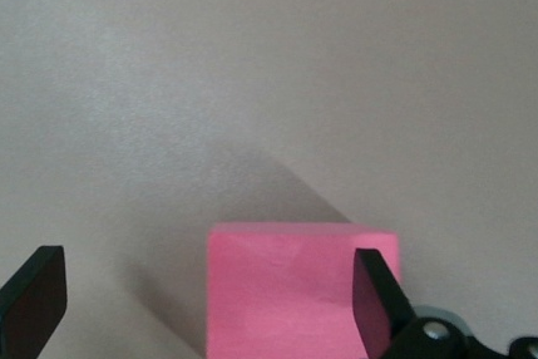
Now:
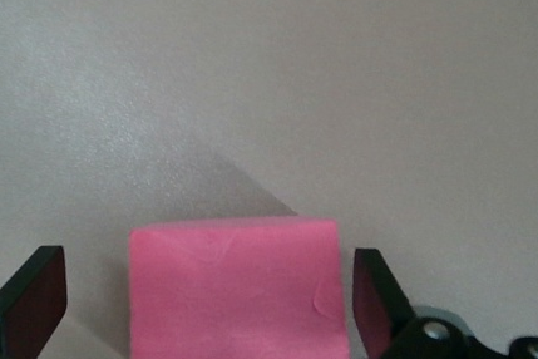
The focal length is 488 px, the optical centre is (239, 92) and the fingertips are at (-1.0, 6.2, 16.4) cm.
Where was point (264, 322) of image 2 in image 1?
[328, 322]
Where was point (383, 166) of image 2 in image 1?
[434, 179]
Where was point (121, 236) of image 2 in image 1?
[186, 233]
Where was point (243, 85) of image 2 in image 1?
[304, 98]
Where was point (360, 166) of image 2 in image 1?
[412, 179]
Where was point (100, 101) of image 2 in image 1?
[171, 106]
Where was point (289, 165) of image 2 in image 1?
[344, 174]
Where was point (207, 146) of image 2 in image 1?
[268, 153]
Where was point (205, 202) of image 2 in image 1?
[264, 206]
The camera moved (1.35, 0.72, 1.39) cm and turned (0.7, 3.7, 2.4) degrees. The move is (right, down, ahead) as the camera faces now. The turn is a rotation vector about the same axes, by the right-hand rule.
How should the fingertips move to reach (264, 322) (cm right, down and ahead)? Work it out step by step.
Same point in image 1: (328, 322)
Lens distortion: small
With the camera's turn undone = (328, 322) rotated by (-0.7, -3.7, -2.4) degrees = (306, 324)
Disparity in x = 306 - 264 = 42 px
Pixels from centre = 306 - 239 = 67 px
Depth = (focal length · move right - pixels from centre · move ahead) / disparity = (488 · 1.35 - 67 · 1.39) / 42 = (658.8 - 93.13) / 42 = 565.67 / 42 = 13.5 cm
Right of the camera = (x - centre x) · depth / focal length = (264 - 239) · 13.5 / 488 = 0.7 cm
Down from the camera = (y - centre y) · depth / focal length = (322 - 92) · 13.5 / 488 = 6.4 cm
Offset = (right, down, depth) - fingertips = (0.7, 6.4, 13.5) - (-1.0, 6.2, 16.4) = (1.7, 0.2, -2.9) cm
Between the fingers? maybe
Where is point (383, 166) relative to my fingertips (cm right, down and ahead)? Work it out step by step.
Same point in image 1: (434, 179)
Lens distortion: small, but there's too little parallax to triangulate reliably
Depth ≈ 20.6 cm
Right of the camera = (x - centre x) · depth / focal length = (383 - 239) · 20.6 / 488 = 6.1 cm
Down from the camera = (y - centre y) · depth / focal length = (166 - 92) · 20.6 / 488 = 3.1 cm
Offset = (right, down, depth) - fingertips = (6.1, 3.1, 20.6) - (-1.0, 6.2, 16.4) = (7.1, -3.1, 4.2) cm
Between the fingers? no
